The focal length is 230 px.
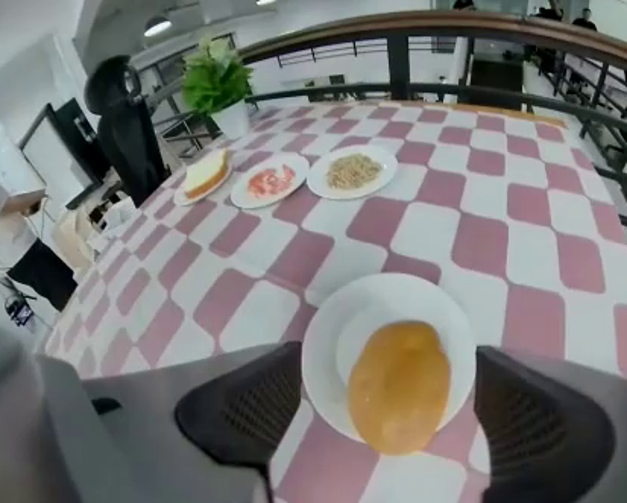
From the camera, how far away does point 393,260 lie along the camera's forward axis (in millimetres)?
246

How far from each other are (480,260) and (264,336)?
25.2cm

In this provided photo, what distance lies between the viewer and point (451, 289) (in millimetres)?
200

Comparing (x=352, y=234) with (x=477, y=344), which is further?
(x=352, y=234)

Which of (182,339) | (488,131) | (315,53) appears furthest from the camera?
(315,53)

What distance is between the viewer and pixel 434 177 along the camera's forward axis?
30.4cm

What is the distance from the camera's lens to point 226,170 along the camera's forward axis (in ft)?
1.657

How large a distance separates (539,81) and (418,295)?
16.232ft

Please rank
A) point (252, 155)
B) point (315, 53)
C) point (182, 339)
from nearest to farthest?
point (182, 339) → point (252, 155) → point (315, 53)

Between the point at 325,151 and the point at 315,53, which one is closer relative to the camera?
the point at 325,151

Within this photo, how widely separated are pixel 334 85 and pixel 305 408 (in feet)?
3.174

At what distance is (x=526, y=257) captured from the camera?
0.594 feet

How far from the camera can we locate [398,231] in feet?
0.880

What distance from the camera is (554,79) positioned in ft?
4.867

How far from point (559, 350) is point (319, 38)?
0.993 metres

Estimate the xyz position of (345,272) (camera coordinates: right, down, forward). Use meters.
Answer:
(0.036, 0.025, 0.260)

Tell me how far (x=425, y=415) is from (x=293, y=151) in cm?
51.4

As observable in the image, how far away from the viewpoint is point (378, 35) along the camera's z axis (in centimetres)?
50.7

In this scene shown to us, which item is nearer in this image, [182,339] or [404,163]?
[182,339]

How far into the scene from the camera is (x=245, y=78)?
52.9 centimetres

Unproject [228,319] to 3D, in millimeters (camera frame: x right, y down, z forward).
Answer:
(-105, 82, 279)

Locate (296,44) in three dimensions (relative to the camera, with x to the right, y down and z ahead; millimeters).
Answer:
(-112, -753, 677)

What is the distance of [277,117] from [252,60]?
456 mm
